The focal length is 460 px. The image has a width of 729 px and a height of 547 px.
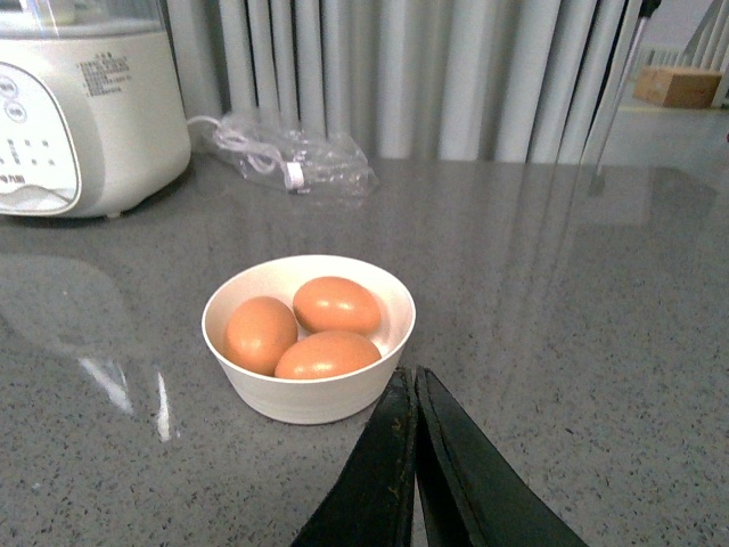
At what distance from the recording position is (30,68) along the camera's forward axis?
1.171 ft

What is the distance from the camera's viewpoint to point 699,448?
237mm

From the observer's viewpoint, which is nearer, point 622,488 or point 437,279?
point 622,488

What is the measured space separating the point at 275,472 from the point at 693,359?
0.276 metres

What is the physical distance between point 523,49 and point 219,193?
431mm

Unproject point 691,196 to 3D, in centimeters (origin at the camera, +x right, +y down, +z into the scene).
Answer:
(40.1, -10.1, 55.1)

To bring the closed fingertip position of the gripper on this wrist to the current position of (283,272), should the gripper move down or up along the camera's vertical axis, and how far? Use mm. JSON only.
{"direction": "up", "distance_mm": 27}

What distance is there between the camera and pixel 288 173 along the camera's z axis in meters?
0.531

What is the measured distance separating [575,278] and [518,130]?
0.340 m

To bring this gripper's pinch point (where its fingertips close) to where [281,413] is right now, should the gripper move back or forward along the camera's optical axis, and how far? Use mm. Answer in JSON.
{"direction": "forward", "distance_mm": 133}

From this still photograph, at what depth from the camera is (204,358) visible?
29.0 cm

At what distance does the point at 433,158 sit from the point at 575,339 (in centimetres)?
42.2

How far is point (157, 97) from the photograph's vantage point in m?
0.458

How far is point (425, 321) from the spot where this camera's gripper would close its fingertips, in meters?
0.230

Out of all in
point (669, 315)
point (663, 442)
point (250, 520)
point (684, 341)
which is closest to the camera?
point (250, 520)

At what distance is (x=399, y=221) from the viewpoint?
0.477 m

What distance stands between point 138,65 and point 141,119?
0.048 meters

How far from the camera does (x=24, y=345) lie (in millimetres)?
298

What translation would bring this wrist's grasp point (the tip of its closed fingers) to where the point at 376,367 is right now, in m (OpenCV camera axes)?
(-0.002, 0.021, 0.121)

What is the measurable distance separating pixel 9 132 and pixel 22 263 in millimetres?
111

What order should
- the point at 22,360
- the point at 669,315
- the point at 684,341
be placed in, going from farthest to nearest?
the point at 669,315
the point at 684,341
the point at 22,360

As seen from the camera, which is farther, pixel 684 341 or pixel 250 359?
pixel 684 341

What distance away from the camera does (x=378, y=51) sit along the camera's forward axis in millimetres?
606

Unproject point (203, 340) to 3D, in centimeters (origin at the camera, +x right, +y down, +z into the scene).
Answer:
(-10.9, 4.1, 30.6)

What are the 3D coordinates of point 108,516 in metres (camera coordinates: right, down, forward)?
(-0.115, 0.107, 0.201)

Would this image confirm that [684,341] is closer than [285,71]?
Yes

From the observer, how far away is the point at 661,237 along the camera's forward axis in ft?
1.491
